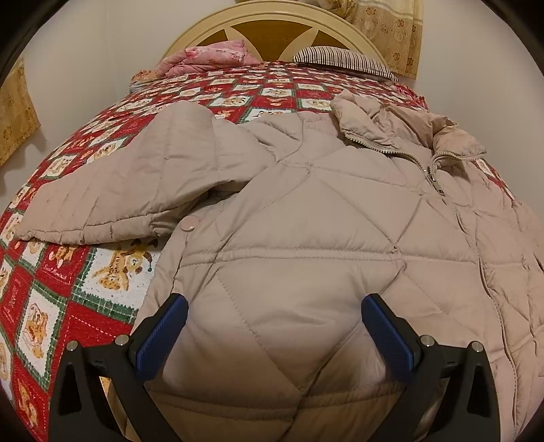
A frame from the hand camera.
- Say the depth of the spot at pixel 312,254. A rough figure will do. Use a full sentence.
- From the lens, the spot at pixel 312,254 is about 11 cm away.
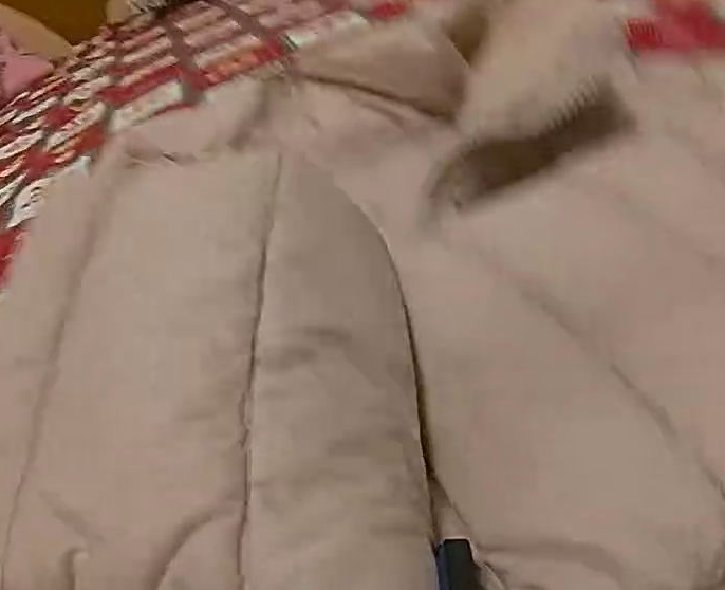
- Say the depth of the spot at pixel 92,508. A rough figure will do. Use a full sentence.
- From the lens, the spot at pixel 92,508 is about 12 cm away.
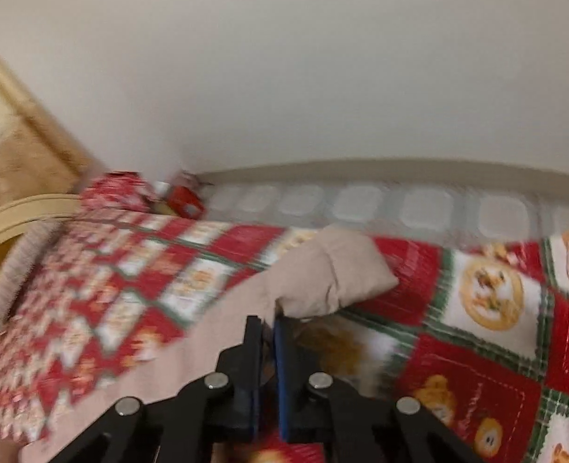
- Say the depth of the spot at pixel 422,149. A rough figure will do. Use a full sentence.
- From the lens, the spot at pixel 422,149 is about 92 cm away.
